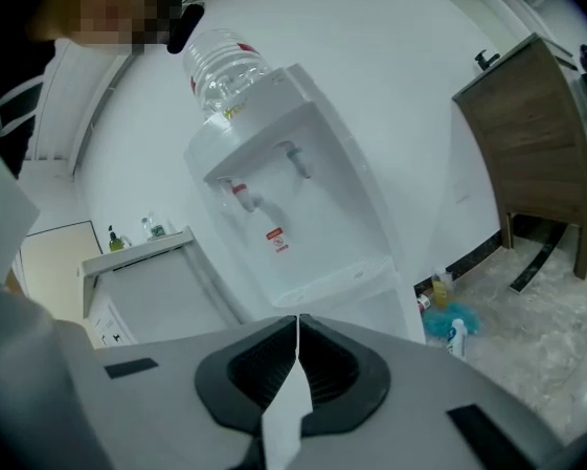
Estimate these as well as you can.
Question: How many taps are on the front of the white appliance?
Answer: There are two taps.

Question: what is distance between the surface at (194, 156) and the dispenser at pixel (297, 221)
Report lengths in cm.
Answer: 25.0 centimetres

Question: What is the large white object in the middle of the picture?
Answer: A water dispenser

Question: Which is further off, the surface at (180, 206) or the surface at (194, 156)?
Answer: The surface at (180, 206)

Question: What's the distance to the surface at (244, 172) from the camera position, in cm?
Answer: 28.5 centimetres

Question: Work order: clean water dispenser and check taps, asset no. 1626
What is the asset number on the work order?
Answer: Asset no. 1626

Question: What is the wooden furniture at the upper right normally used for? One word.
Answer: Storage

